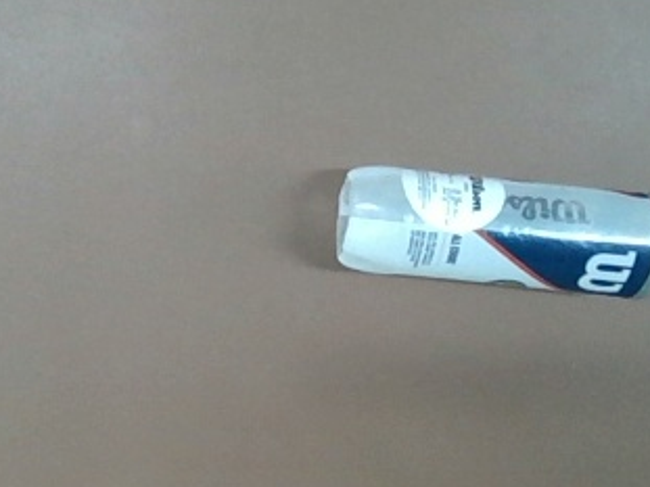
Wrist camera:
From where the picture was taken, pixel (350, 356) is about 64 cm away.
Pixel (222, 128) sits 60 cm from the camera.
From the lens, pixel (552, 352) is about 65 cm away.
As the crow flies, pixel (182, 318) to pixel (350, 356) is 13 cm.
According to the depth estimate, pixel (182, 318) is 62 cm from the camera.
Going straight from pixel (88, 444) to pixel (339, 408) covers 20 cm.
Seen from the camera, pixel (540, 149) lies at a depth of 63 cm.
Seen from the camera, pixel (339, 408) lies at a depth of 64 cm.
